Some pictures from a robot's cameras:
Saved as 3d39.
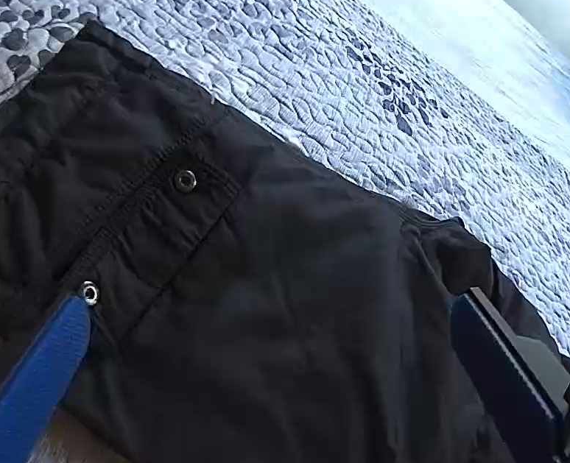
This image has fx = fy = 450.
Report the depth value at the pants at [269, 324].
Estimated at 0.233 metres.
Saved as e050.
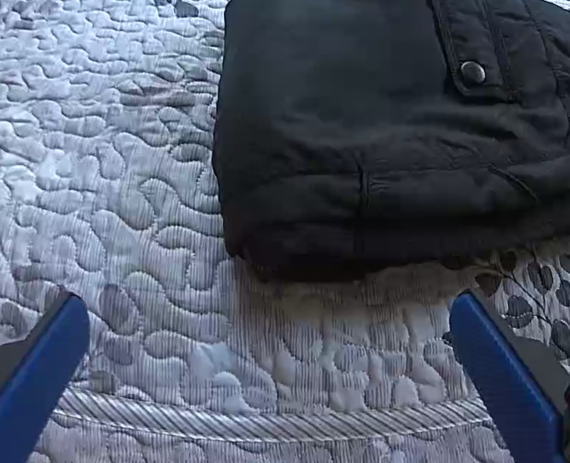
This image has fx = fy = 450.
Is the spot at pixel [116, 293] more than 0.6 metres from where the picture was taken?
no
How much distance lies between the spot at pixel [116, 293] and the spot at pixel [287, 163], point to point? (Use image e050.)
Looks like 0.126 metres.
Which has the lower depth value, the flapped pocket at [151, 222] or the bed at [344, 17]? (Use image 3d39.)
The flapped pocket is nearer the lens.
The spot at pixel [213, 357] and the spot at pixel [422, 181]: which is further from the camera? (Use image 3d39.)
My answer is the spot at pixel [422, 181].
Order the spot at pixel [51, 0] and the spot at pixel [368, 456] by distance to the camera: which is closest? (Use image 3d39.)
The spot at pixel [368, 456], by the look of it.
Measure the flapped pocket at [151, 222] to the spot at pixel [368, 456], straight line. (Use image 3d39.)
My estimate is 0.172 metres.
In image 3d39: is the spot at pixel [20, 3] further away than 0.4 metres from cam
no
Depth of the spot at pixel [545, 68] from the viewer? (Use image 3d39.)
Close to 1.104 metres.
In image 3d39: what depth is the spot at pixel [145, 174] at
I'd say 0.222 metres.
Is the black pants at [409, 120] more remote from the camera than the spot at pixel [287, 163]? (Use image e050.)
yes
